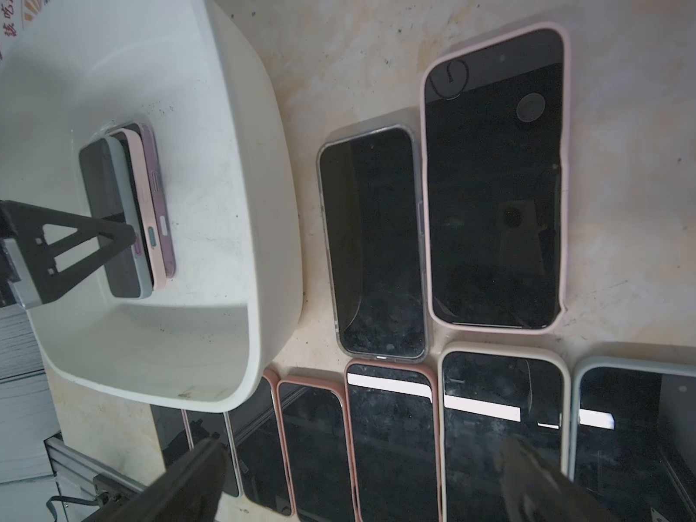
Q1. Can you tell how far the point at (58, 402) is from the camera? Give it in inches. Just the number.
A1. 21.2

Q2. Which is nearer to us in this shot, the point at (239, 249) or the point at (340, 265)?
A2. point at (340, 265)

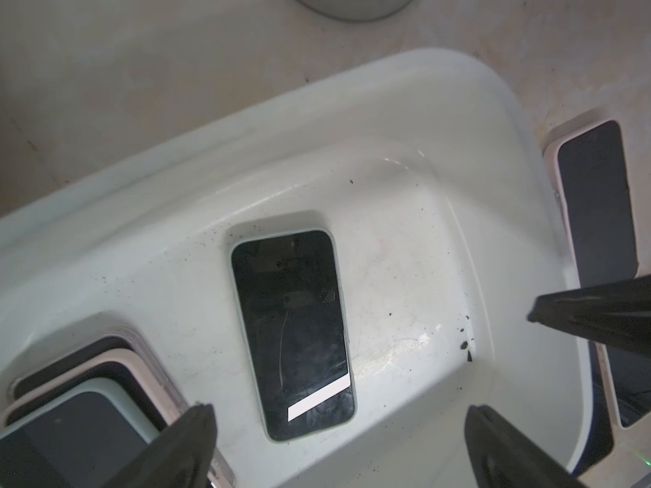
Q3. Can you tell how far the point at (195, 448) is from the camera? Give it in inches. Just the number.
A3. 3.1

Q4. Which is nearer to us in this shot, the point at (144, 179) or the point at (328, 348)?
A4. point at (144, 179)

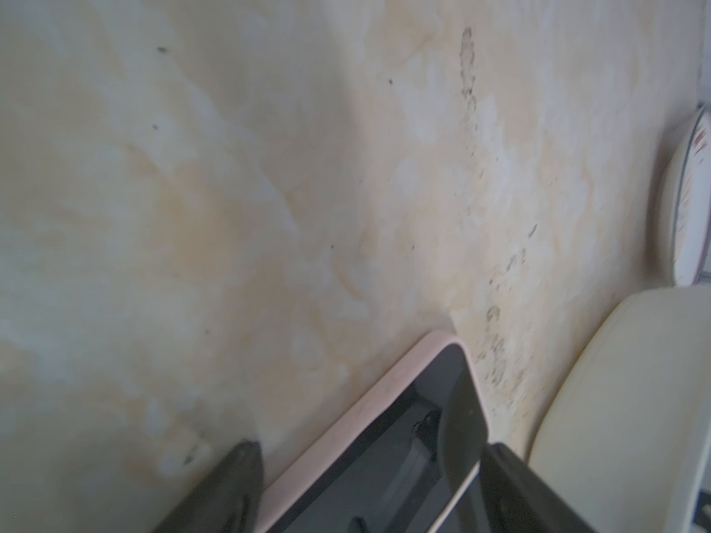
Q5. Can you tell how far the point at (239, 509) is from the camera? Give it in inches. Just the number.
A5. 2.9

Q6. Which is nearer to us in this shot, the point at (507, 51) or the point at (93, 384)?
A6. point at (93, 384)

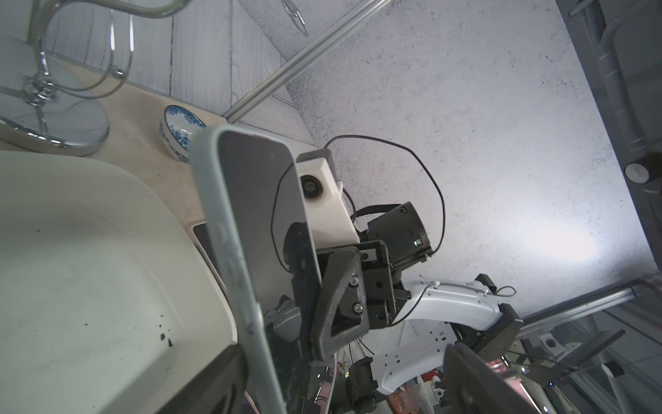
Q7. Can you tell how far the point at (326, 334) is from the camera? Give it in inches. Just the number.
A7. 5.0

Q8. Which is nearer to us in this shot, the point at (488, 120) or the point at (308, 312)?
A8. point at (308, 312)

